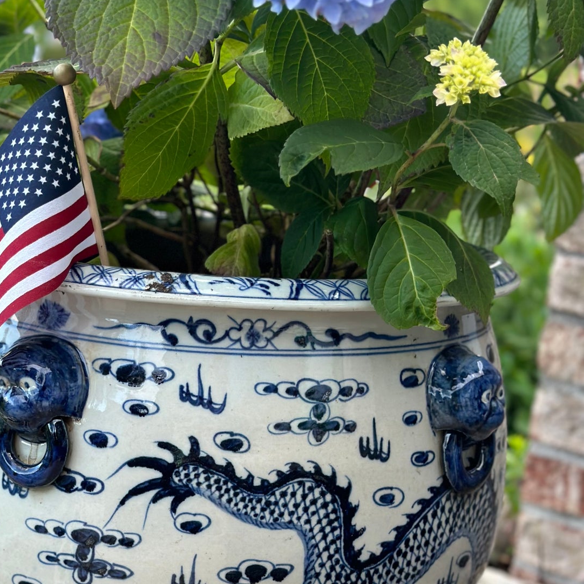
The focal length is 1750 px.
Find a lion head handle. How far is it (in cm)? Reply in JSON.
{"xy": [36, 405], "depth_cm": 109.9}
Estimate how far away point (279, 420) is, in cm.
110.9
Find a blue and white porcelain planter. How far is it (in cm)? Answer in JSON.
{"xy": [214, 535], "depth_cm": 111.2}
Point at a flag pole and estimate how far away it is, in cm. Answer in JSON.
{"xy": [66, 87], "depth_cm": 109.4}
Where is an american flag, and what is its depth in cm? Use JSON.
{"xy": [17, 229], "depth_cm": 108.5}
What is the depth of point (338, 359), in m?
1.117
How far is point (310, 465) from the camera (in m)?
1.114
